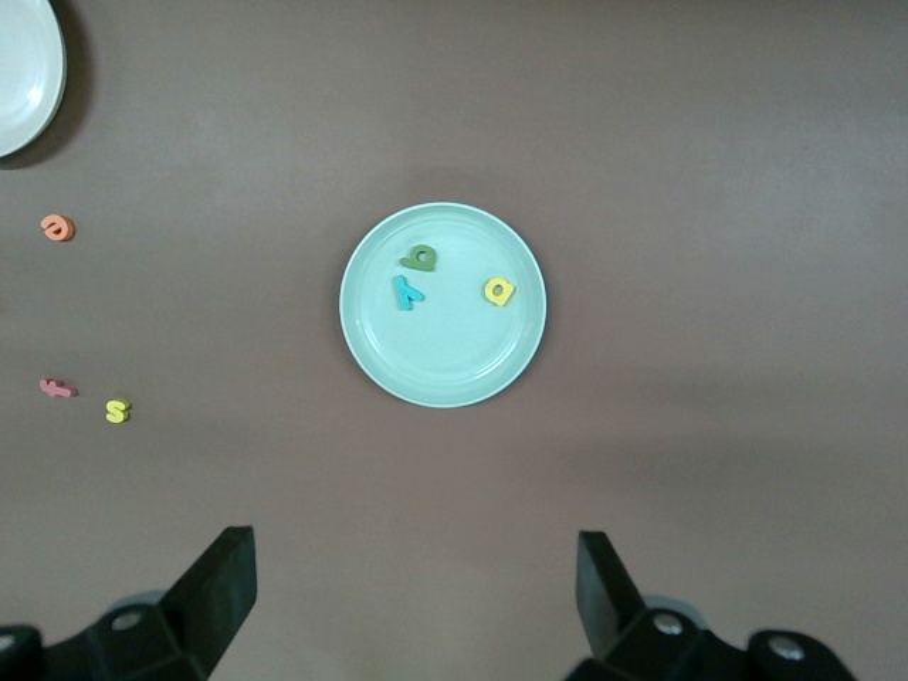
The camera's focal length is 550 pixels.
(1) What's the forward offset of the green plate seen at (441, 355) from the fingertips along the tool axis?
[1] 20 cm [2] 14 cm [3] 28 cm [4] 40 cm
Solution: [4]
